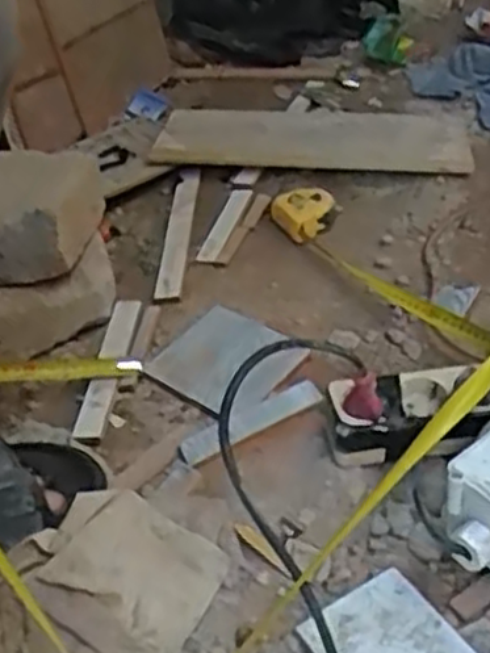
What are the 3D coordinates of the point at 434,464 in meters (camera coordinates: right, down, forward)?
(0.140, 0.101, 0.670)

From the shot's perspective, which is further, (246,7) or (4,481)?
(246,7)

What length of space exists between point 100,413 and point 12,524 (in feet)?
0.543

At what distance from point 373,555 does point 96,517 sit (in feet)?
0.645

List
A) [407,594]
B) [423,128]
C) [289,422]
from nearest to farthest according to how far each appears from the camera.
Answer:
[407,594] < [289,422] < [423,128]

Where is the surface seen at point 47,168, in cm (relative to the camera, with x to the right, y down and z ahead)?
(-19.0, -15.1, 83.2)

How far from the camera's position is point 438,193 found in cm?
103.5

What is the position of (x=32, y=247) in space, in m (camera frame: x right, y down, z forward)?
(-0.196, -0.073, 0.804)

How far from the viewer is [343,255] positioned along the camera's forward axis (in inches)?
37.35

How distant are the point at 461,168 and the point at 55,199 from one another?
1.682ft

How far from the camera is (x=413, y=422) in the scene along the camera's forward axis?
0.677m

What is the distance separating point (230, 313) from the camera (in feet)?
2.800

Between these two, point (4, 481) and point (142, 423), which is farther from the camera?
point (142, 423)

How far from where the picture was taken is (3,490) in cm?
61.8

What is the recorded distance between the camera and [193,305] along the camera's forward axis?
88.3 cm

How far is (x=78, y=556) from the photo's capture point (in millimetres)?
600

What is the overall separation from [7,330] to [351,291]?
0.341 metres

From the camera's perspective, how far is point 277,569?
64.0 cm

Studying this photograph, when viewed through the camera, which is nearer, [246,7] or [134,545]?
[134,545]

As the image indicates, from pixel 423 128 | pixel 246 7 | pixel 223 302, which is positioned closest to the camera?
pixel 223 302

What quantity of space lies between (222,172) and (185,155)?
5.6 centimetres

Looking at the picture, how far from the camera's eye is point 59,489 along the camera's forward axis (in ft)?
2.145

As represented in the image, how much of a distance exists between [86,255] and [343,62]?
2.277 ft
